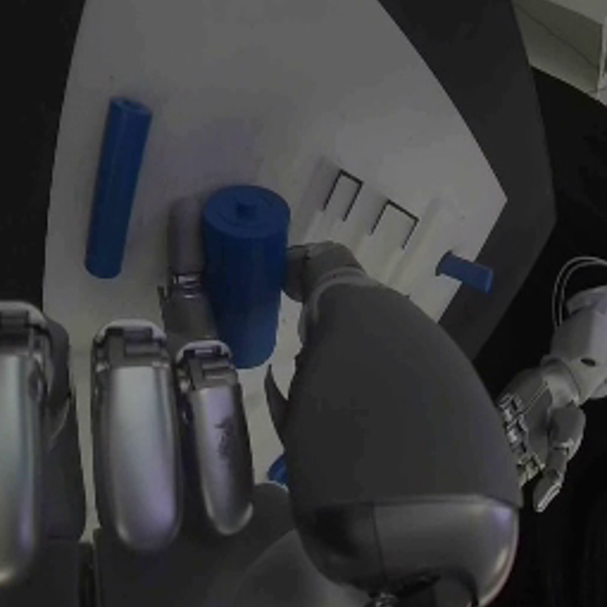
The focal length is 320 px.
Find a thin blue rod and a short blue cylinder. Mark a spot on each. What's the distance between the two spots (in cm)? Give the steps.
Thin blue rod: at (115, 182), depth: about 9.6 cm
Short blue cylinder: at (243, 270), depth: about 11.4 cm
Gap across the image: about 4.7 cm
Depth gap = 11.4 - 9.6 = 1.8 cm
Distance = sqrt(gap across the image^2 + depth gap^2) = sqrt(4.7^2 + 1.8^2) = 5.0 cm
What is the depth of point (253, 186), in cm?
12.9
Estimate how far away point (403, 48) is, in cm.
13.9
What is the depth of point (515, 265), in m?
0.449
